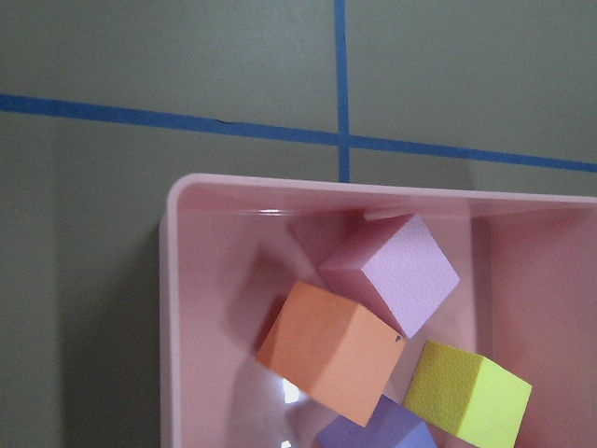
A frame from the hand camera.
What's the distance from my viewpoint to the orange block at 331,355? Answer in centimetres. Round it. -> Around 27cm
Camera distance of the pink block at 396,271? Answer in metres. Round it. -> Around 0.28m
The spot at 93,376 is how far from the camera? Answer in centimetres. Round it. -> Around 27cm
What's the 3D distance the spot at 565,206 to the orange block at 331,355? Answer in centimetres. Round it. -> Around 22cm
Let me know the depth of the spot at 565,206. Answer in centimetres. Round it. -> Around 34cm
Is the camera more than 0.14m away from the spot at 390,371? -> Yep
